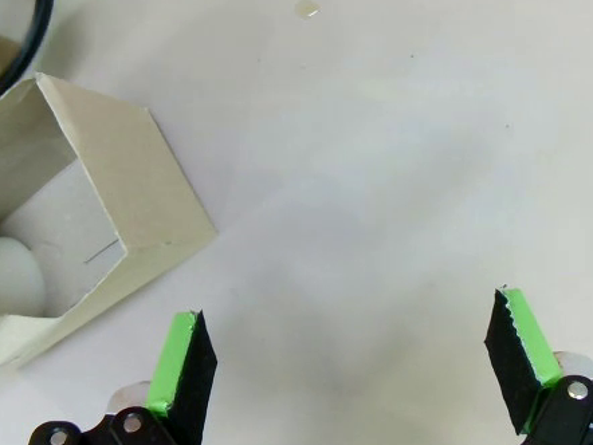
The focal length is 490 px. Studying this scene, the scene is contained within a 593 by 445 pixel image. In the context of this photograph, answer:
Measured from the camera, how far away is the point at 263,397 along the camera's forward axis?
249 millimetres

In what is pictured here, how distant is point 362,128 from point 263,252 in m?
0.081

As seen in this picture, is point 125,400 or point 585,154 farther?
point 585,154

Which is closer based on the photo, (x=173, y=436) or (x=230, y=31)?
(x=173, y=436)

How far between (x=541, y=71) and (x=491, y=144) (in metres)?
0.048

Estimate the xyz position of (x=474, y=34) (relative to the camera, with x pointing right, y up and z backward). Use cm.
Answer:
(9.2, 9.7, -22.6)

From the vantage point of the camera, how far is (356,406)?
239 millimetres

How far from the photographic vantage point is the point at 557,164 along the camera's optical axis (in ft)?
0.717

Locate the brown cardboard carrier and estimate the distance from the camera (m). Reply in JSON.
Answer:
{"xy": [69, 219], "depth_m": 0.273}

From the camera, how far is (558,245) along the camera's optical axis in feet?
0.718

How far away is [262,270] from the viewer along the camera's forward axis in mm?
249

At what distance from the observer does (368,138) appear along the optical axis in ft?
0.781

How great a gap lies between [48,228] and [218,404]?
0.147 metres

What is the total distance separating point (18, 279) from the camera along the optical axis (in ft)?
0.836

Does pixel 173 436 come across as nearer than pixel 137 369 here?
Yes

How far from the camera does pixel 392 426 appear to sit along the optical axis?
236 millimetres

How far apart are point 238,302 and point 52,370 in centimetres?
14.0

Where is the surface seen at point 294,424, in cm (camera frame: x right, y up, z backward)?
(-0.2, -10.8, -24.6)
